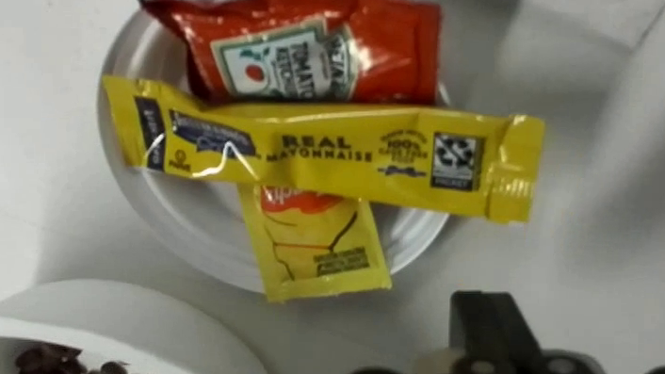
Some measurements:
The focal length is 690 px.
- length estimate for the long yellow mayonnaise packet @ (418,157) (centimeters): 10
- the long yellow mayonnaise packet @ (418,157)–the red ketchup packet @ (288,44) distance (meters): 0.04
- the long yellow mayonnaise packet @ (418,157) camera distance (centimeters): 16
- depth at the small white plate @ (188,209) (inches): 8
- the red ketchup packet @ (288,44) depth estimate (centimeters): 15
